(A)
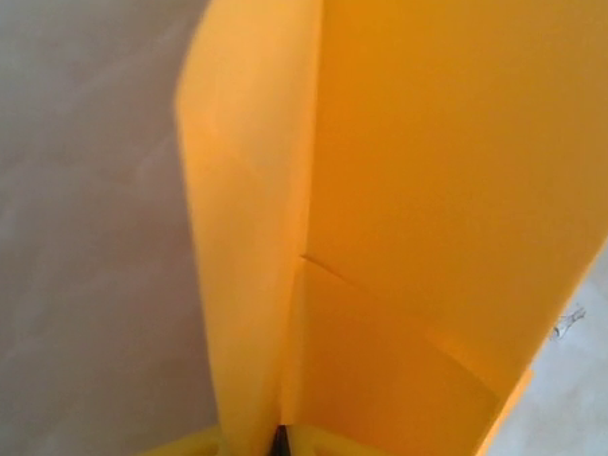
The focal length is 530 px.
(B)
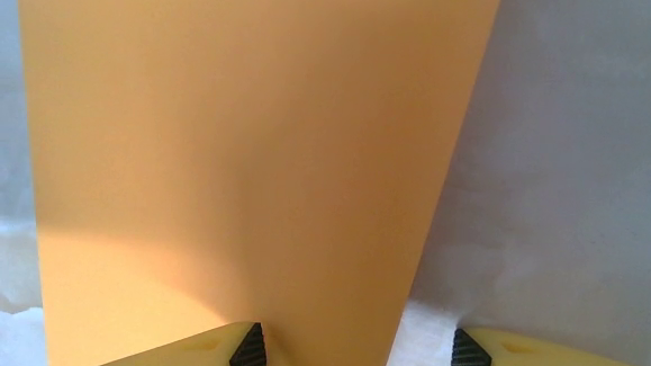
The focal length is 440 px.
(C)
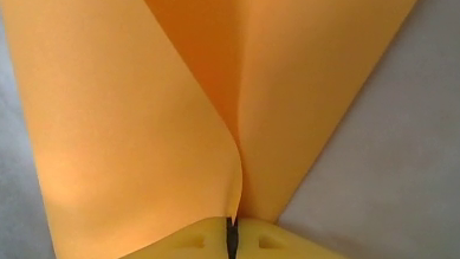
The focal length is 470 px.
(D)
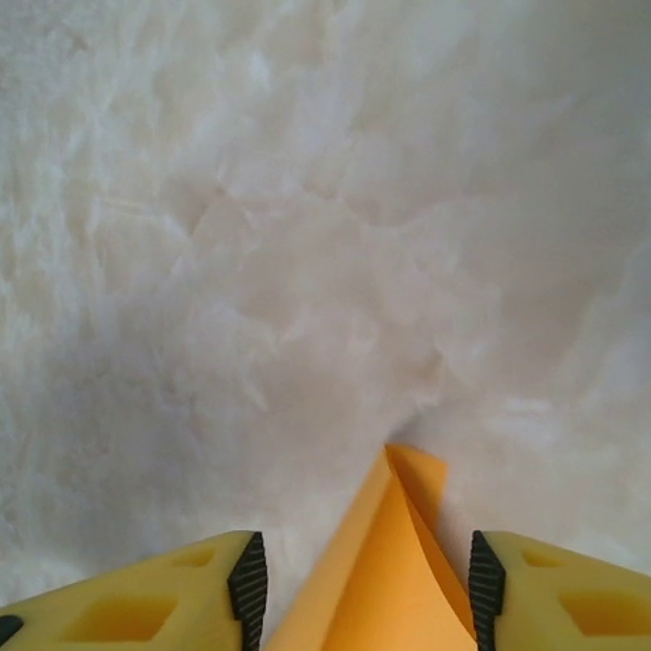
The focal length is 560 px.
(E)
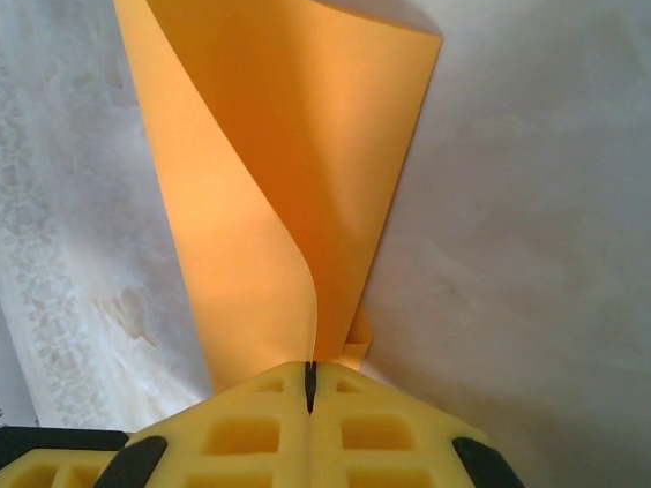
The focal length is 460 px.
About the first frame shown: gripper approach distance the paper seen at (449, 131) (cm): 3.7
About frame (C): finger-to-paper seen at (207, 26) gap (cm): 4.4
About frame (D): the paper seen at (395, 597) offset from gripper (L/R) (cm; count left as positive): -0.9
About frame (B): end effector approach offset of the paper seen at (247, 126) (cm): 1.4
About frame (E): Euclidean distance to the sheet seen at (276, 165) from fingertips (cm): 4.6
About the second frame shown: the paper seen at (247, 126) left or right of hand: left
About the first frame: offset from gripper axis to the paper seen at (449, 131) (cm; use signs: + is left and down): [-3.6, -4.8]
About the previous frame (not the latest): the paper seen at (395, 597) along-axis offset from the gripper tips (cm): 5.5
